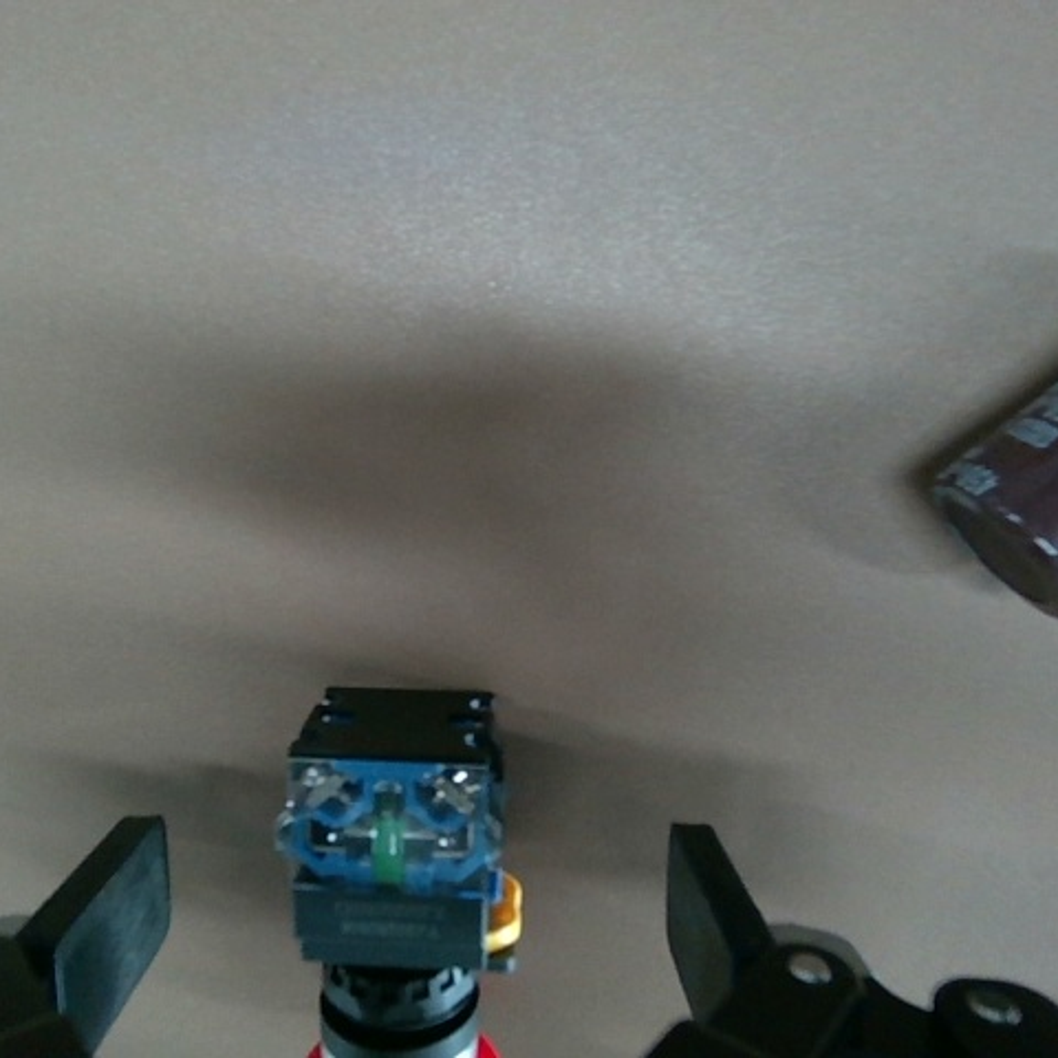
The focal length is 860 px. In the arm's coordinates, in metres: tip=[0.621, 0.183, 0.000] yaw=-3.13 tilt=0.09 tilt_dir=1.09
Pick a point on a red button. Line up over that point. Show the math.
Red button: at (395, 871)
Spot straight below the gripper: (425, 842)
Offset right in the picture ≈ -0.002 m
Offset up in the picture ≈ 0.010 m, ignoring height (the point only appears below the landing spot because of the viewpoint)
Picture right, in the arm's axes = (cos(yaw), sin(yaw)) = (cos(-3.13), sin(-3.13)) = (-1.000, -0.012)
Picture up, in the arm's axes = (-sin(yaw), cos(yaw)) = (0.012, -1.000)
Move = offset right × picture right + offset up × picture up = -0.002 × (-1.000, -0.012) + 0.010 × (0.012, -1.000) = (0.002, -0.010) m
Target = tip + move = (0.621, 0.183) + (0.002, -0.010) = (0.623, 0.173) m
Distance to move = √(0.002² + (-0.010)²) = 0.010 m
Already lined up (within 0.02 m)? 0.010 < 0.02, so yes
